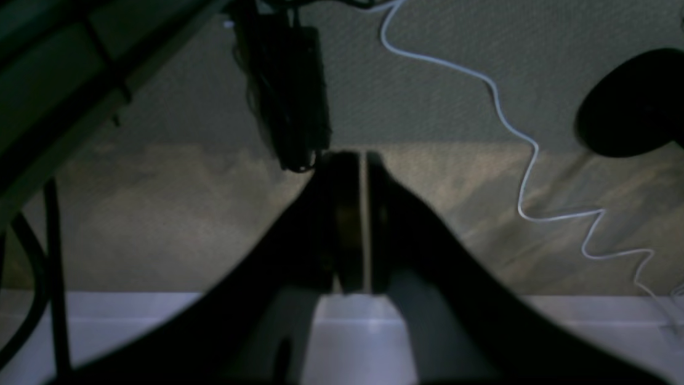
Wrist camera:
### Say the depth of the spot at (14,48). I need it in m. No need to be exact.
0.13

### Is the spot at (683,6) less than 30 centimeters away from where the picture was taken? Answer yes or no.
No

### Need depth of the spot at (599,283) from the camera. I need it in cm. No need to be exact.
103

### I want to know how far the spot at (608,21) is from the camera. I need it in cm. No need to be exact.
54

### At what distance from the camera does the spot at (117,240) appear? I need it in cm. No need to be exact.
94

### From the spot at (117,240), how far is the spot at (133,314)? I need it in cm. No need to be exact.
31

